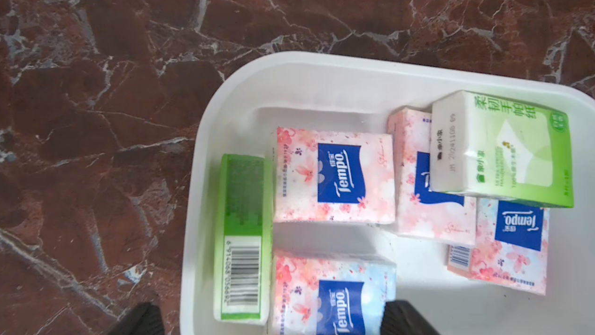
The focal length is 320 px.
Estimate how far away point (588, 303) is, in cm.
18.7
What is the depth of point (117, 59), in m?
0.210
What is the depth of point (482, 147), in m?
0.170
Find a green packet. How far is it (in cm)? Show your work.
Location: (243, 245)
Edges: (215, 238), (271, 240)
Span in pixels = sqrt((271 - 215)^2 + (240 - 238)^2) = 56 px
Physical span: about 2.7 cm
Distance = focal length * physical span / span in pixels = 320 * 2.7 / 56 = 15.4 cm
